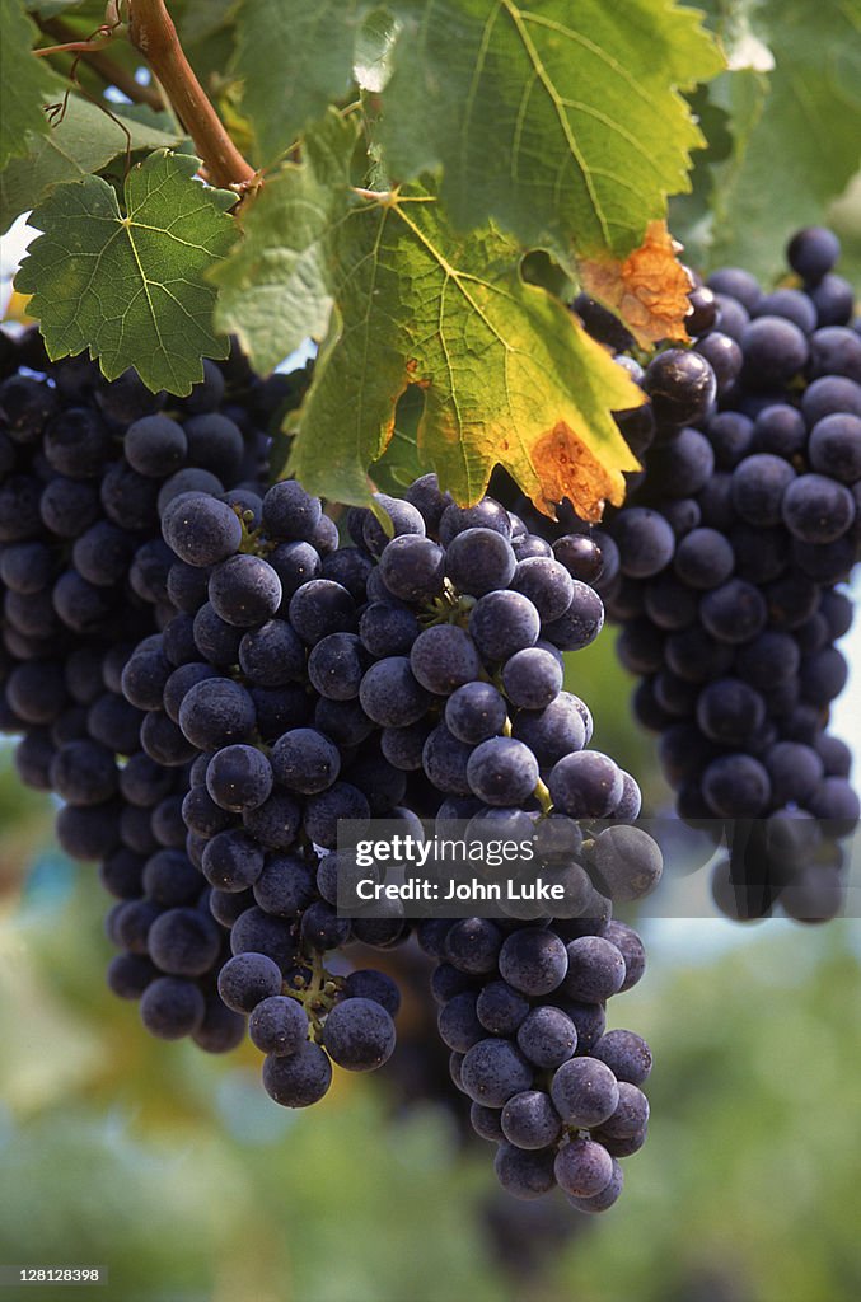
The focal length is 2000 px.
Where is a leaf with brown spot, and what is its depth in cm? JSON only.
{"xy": [421, 342], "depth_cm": 44.0}
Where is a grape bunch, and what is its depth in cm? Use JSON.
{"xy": [368, 741], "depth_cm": 45.2}
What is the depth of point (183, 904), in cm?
51.8
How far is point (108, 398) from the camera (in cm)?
50.1
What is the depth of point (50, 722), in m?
0.556
